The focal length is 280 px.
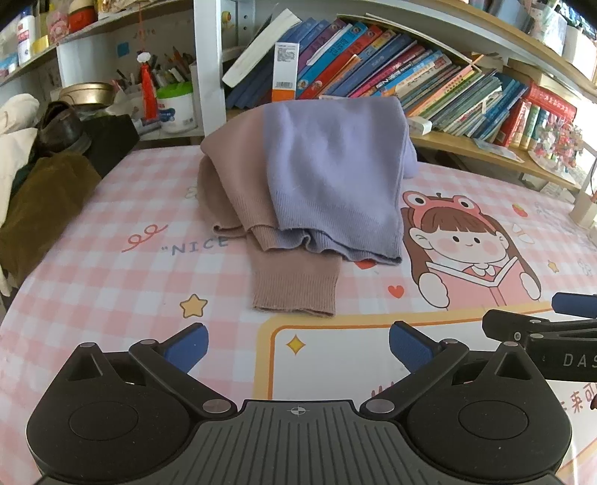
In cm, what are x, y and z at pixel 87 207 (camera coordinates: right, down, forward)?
(-32.0, -7.6, 32.7)

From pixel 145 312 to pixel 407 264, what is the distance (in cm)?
26.3

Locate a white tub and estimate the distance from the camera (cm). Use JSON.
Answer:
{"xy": [175, 108], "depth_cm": 45.4}

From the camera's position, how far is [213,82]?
1.226ft

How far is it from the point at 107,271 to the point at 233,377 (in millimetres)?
185

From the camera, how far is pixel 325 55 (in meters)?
0.405

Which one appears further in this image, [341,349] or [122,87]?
[122,87]

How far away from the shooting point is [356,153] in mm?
321

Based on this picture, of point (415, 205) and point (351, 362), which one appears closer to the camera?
point (351, 362)

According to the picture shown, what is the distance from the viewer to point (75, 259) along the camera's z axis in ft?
0.844

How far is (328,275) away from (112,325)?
0.209m

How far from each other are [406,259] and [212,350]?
0.210 m

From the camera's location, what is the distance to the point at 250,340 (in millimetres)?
214

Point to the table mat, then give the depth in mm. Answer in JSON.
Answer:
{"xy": [112, 284], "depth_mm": 239}

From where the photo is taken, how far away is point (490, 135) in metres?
0.487

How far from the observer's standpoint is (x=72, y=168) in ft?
0.950

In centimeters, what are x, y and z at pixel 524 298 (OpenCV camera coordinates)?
(26.6, 4.9, 24.9)

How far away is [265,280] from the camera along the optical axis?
25.0 centimetres

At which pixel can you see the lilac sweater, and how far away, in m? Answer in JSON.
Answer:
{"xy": [332, 183], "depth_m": 0.297}

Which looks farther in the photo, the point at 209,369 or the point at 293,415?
the point at 209,369

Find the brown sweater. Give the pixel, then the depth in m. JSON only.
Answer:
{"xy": [295, 287], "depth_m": 0.246}
